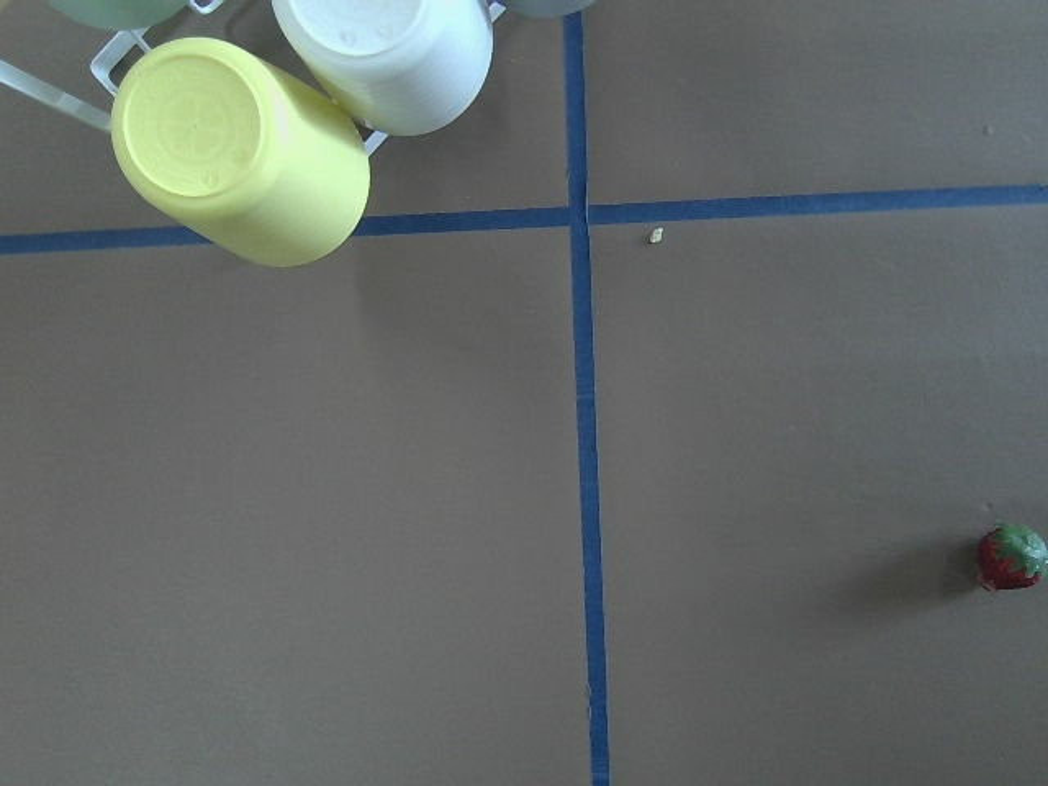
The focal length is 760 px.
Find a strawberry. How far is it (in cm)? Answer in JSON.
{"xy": [1012, 552], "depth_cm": 36.9}
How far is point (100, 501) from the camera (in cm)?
41.0
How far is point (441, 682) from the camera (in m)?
0.41
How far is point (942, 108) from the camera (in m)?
0.38
